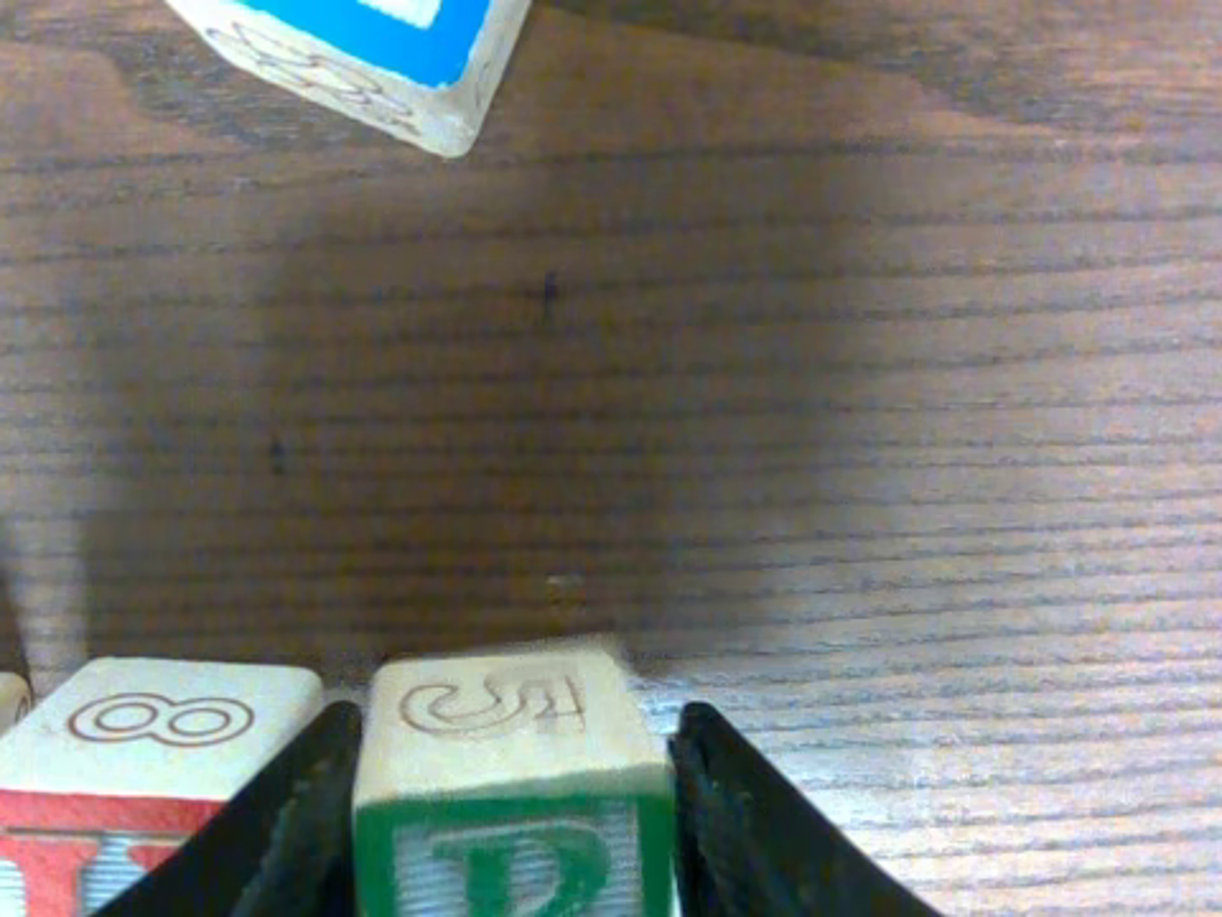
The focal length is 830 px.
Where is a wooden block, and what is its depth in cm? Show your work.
Pixel: (512, 803)
Edge pixels: (357, 779), (670, 779)
Apparent size = 670 - 357 = 313 px
Actual size ~ 2.9 cm
Distance from the camera = focal length * actual size / apparent size = 830 * 2.9 / 313 = 7.7 cm
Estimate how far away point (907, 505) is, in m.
0.104
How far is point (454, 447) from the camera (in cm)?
10.1
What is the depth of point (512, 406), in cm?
10.0
